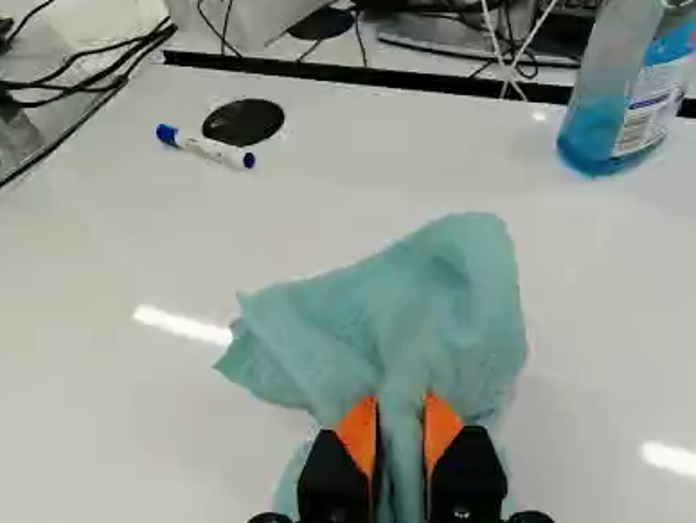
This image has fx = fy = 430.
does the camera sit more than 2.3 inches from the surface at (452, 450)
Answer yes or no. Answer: yes
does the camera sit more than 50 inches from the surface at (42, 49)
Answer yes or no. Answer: no
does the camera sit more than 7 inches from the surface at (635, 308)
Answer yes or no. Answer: yes
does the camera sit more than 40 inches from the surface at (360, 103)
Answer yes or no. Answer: no
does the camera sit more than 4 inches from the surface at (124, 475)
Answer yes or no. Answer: yes
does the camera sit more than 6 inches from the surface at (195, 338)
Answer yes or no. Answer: yes
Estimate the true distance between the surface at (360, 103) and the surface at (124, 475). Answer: 16.9 inches
